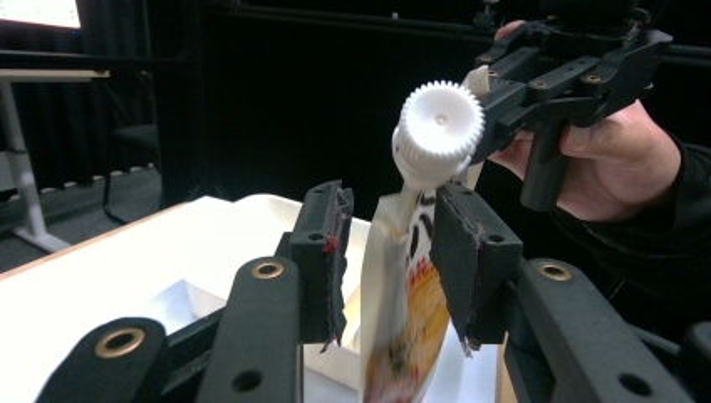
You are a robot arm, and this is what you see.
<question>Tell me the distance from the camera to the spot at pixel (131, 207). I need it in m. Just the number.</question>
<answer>1.92</answer>
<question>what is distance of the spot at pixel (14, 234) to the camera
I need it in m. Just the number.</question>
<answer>1.54</answer>
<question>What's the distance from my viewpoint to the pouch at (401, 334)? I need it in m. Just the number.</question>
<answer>0.14</answer>
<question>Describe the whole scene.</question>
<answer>A black gripper is around a pouch with a ribbed white cap, above a white table with a pale open container on it. A person's hand is at the right, by another black gripper-like device. The background is mostly dark, with part of another table and a chair at the left.</answer>
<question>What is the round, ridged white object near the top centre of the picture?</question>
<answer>It is the screw cap on a pouch.</answer>
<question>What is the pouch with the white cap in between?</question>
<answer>It is between the two black jaws of the gripper.</answer>
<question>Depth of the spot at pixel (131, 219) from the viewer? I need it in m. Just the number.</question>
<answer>1.81</answer>
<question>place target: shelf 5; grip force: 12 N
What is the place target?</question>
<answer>Shelf 5</answer>
